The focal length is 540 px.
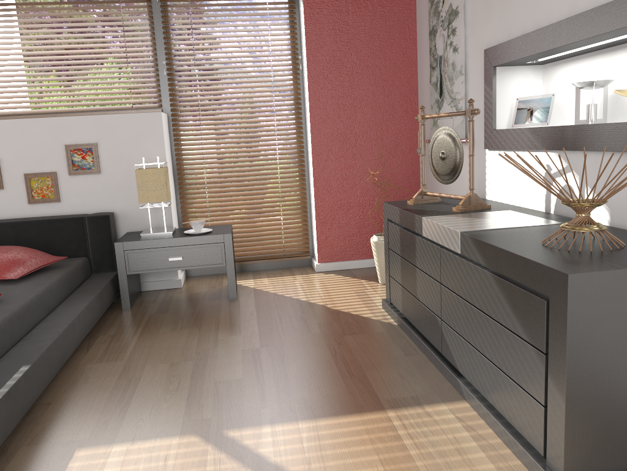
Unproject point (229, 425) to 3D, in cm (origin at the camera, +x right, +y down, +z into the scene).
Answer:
(-29, 66, 189)

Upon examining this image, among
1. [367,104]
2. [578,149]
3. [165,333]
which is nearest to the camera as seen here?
[578,149]

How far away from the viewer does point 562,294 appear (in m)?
1.35

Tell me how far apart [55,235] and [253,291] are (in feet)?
4.27

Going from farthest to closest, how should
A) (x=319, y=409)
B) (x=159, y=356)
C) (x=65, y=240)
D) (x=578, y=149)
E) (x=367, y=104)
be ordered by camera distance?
(x=367, y=104) > (x=65, y=240) > (x=159, y=356) > (x=578, y=149) > (x=319, y=409)

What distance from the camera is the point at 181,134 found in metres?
3.91

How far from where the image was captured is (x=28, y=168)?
139 inches

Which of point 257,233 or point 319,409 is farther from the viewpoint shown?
point 257,233

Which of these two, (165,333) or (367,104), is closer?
(165,333)

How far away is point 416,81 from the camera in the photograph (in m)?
3.90

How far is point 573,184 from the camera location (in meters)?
2.19

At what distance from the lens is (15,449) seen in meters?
1.81

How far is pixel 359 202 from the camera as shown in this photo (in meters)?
3.99

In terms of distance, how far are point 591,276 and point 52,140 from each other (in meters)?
3.32

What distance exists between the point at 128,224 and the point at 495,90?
246cm

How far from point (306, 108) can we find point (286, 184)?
577mm

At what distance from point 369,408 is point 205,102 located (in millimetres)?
2685

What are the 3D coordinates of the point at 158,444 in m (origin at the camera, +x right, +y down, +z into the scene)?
(-0.51, 0.69, 1.79)

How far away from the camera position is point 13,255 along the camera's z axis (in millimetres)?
2987

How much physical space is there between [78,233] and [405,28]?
8.56 ft

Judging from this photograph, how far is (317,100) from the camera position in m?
3.82

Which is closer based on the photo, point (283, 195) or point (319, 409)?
point (319, 409)

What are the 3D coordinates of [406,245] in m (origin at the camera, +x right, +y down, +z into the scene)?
(0.45, 0.05, 2.60)
